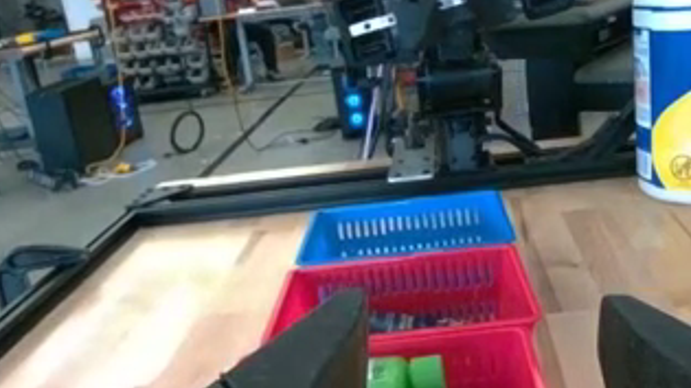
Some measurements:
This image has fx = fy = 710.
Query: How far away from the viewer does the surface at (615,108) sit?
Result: Estimated at 961 mm.
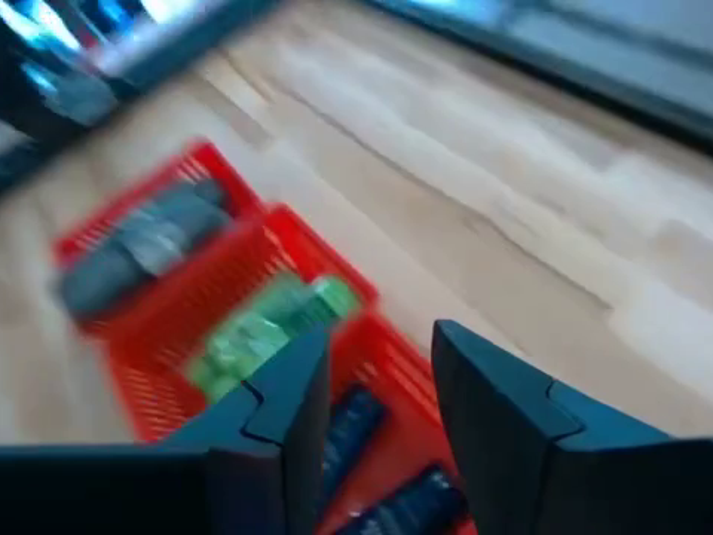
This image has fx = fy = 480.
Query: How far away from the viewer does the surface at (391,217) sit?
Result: Estimated at 373 mm.
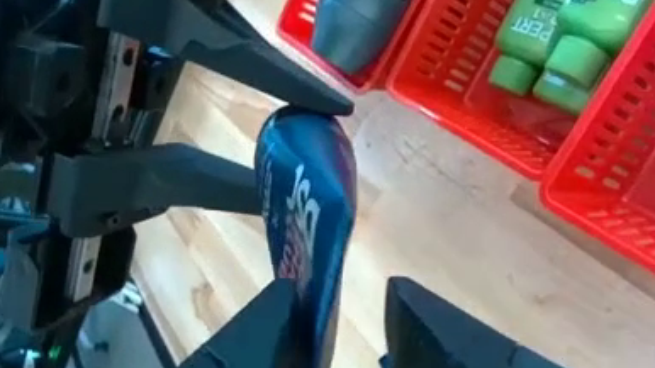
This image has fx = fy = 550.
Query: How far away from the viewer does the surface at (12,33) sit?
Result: Estimated at 158 mm.
